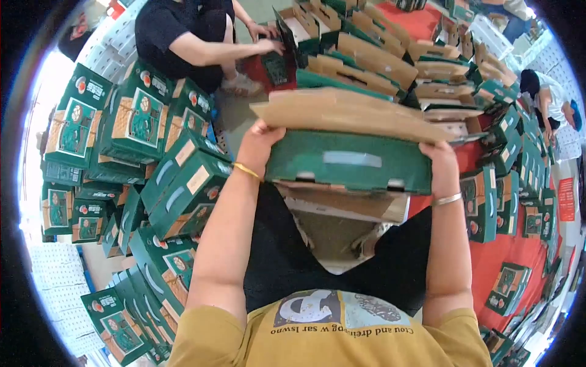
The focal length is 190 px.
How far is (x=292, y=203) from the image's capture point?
1.801 ft

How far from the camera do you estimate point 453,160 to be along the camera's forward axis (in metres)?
0.260

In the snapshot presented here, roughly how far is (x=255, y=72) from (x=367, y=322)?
99.8cm

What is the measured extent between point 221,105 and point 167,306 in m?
0.896

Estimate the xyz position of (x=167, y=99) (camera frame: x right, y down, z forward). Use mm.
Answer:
(-510, -318, 493)

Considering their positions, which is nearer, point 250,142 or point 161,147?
point 250,142

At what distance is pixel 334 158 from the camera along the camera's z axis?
1.064ft

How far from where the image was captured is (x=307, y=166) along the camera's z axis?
32.9cm

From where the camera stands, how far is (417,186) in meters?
0.306

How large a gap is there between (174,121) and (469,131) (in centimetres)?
115.8

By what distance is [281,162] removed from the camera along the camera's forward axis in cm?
33.8

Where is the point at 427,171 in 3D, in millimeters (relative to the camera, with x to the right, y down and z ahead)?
(226, -30, 305)

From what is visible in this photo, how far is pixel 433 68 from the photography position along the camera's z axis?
510 mm

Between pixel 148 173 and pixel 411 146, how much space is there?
778mm

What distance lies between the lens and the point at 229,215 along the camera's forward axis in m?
0.275

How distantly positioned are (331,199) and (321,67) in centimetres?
45.1

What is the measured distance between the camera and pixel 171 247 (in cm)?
49.9

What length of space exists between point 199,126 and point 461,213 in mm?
879

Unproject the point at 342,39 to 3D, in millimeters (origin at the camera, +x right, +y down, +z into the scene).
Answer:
(133, -558, 545)
